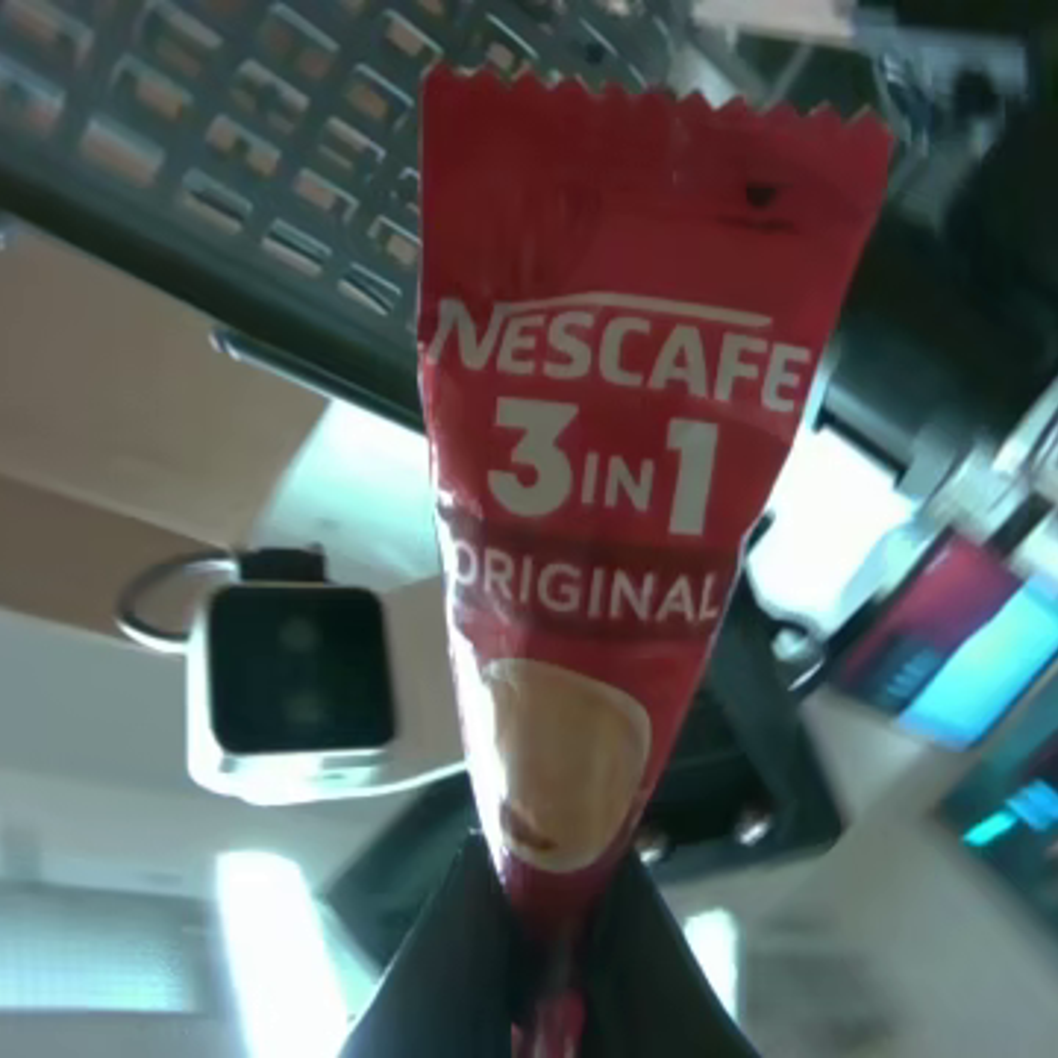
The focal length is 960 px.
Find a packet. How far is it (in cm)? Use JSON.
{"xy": [648, 221], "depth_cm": 6.8}
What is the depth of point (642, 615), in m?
0.07
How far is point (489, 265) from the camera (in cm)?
7.0
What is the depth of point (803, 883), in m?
3.79
